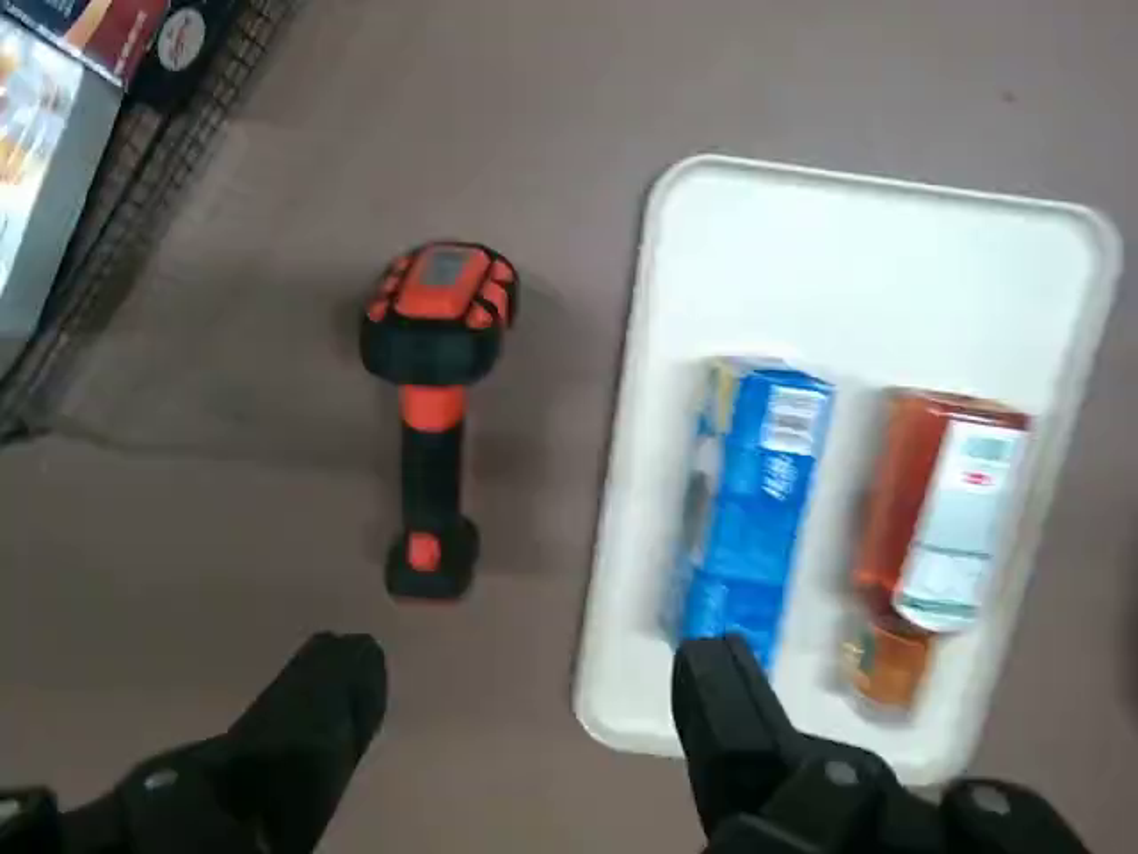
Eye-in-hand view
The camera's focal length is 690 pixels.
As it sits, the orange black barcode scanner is 9.4 cm tall.
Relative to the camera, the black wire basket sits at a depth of 38.7 cm.
